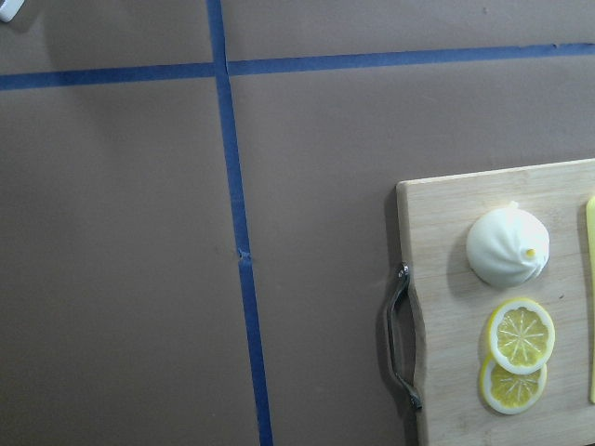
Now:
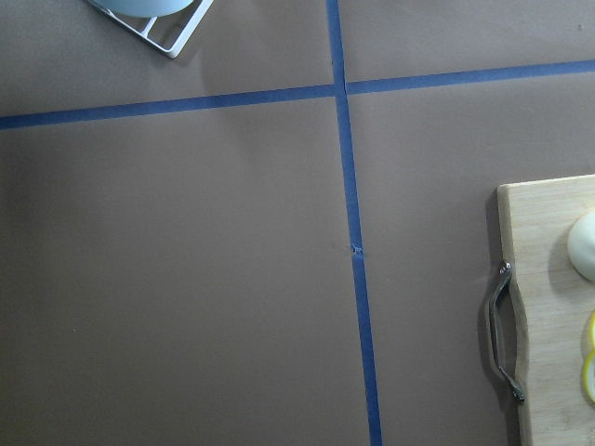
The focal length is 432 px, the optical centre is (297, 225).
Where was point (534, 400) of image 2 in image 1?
[431, 407]
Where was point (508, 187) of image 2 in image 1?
[406, 184]
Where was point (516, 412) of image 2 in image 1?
[414, 419]
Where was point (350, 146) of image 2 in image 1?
[234, 136]
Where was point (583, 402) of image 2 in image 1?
[479, 406]
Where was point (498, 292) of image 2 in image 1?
[396, 297]
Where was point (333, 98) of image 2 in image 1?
[212, 79]
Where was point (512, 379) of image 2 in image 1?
[410, 387]
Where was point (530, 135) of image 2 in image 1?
[431, 127]
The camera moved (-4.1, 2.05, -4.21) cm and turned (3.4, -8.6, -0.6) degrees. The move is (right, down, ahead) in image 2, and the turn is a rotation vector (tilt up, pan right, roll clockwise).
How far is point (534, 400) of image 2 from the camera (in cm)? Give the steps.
In image 1: (431, 407)
Lens distortion: small
With the camera's turn undone = (431, 407) rotated by (-3.4, 8.6, 0.6) degrees = (509, 452)
Disparity in y = 452 − 400 = 52 px
Pixels from centre = 452 − 225 = 227 px
Depth = (focal length × move down − pixels from centre × move ahead) ÷ disparity = (432 × 2.05 − 227 × (-4.21)) ÷ 52 = (885.6 − (-955.67)) ÷ 52 = 1841.27 ÷ 52 = 35.4 cm
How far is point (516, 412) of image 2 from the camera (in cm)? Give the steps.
In image 1: (414, 419)
Lens distortion: small
With the camera's turn undone = (414, 419) rotated by (-3.4, 8.6, 0.6) degrees = (490, 464)
Disparity in y = 464 − 412 = 52 px
Pixels from centre = 464 − 225 = 239 px
Depth = (focal length × move down − pixels from centre × move ahead) ÷ disparity = (432 × 2.05 − 239 × (-4.21)) ÷ 52 = (885.6 − (-1006.19)) ÷ 52 = 1891.79 ÷ 52 = 36.4 cm
